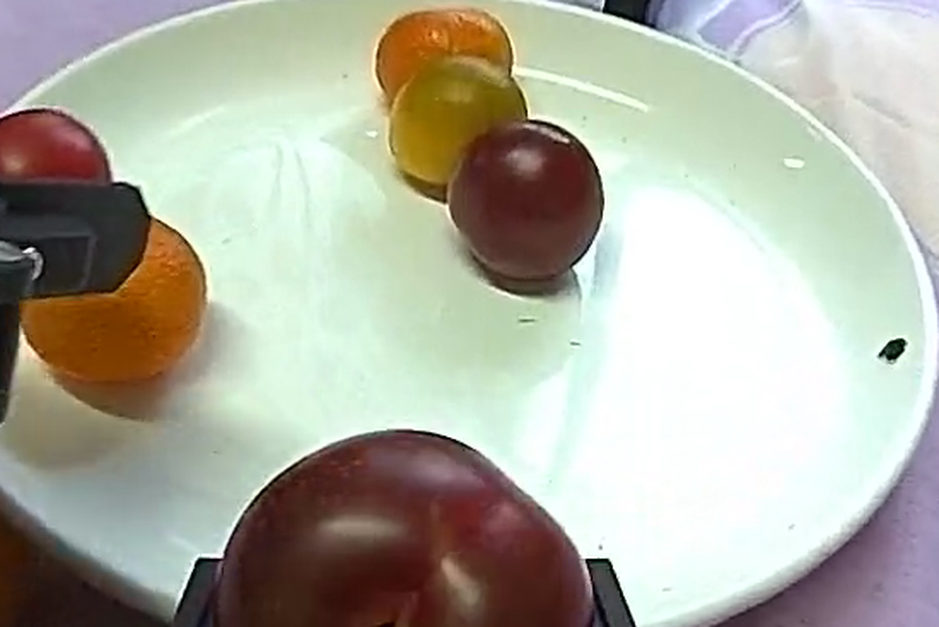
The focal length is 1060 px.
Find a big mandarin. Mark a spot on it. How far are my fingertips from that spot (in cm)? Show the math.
Where the fingertips would meet: at (415, 613), depth ≈ 12.9 cm
Big mandarin: at (130, 335), depth ≈ 22.7 cm
Ahead = object depth - fingertip depth = 22.7 - 12.9 = 9.8 cm
Right of the fingertips ≈ -6.2 cm
Down from the fingertips ≈ -3.4 cm
Straight-line distance = sqrt(ahead^2 + right^2 + down^2) = sqrt(9.8^2 + (-6.2)^2 + (-3.4)^2) = 12.1 cm
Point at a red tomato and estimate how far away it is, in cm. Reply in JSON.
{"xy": [36, 142], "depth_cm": 17.0}
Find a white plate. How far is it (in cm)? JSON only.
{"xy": [719, 397], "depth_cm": 25.0}
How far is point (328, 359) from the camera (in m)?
0.258
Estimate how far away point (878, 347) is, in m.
0.245
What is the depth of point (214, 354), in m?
0.257
